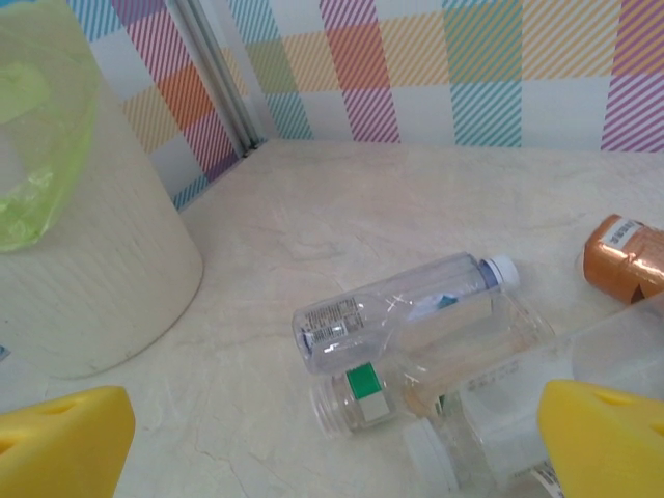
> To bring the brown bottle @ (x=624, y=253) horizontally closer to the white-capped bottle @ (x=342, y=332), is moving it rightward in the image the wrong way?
yes
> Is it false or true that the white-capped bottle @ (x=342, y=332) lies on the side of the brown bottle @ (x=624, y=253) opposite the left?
false
